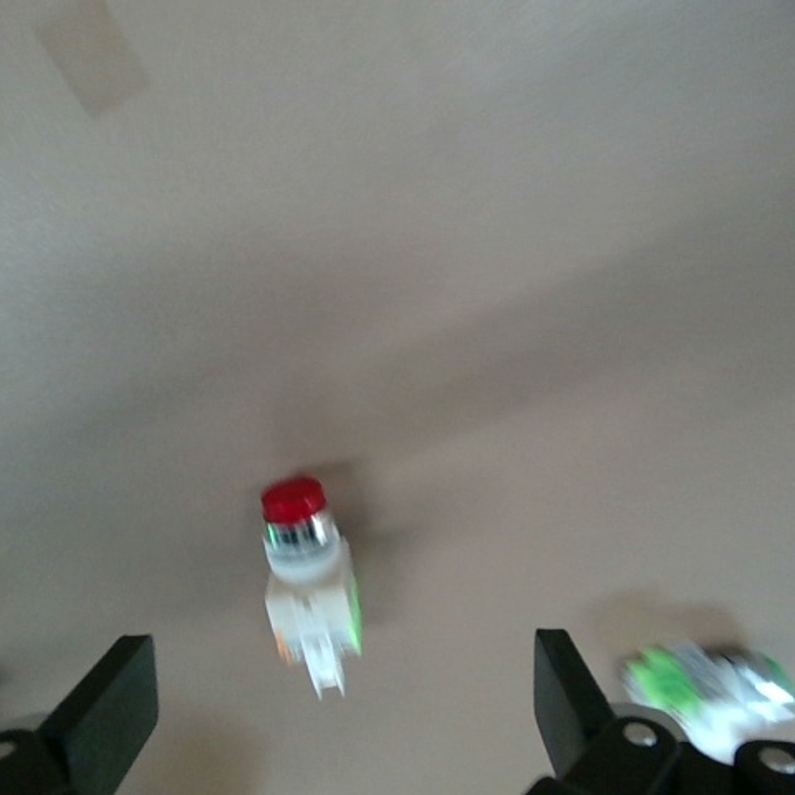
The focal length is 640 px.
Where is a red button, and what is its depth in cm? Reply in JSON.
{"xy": [303, 580], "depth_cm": 23.5}
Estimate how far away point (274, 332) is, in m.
0.229
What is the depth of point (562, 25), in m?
0.198
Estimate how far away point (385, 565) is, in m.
0.270
